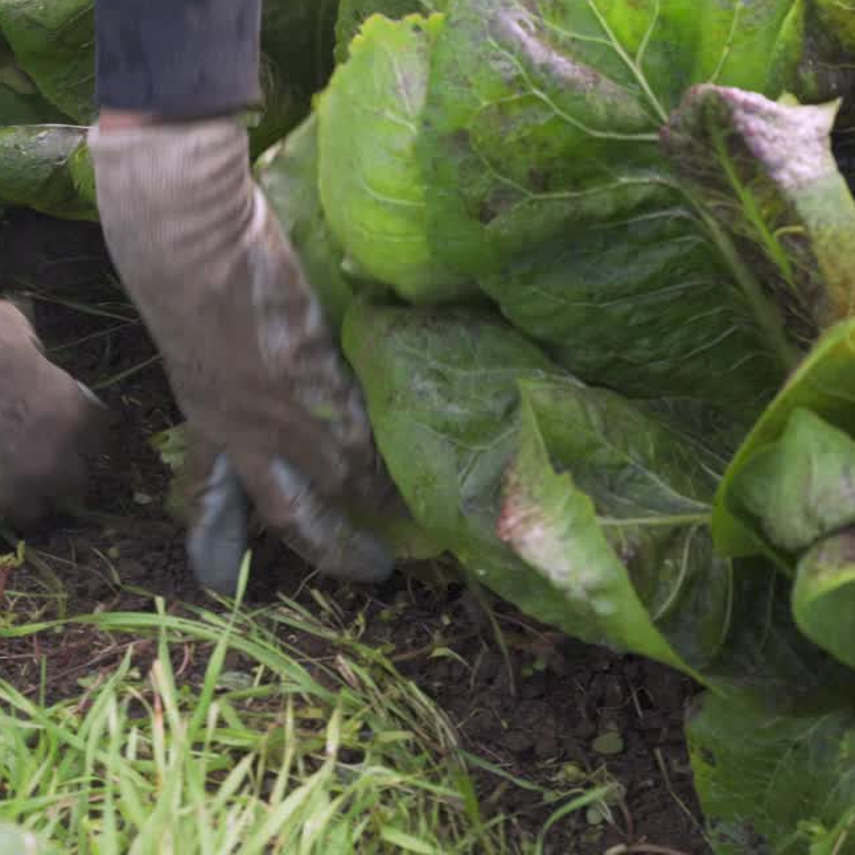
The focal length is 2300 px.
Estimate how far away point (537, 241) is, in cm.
97.6
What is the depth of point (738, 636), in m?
0.969
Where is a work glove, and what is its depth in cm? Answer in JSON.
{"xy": [242, 350], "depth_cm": 103.7}
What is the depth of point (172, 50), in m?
0.981
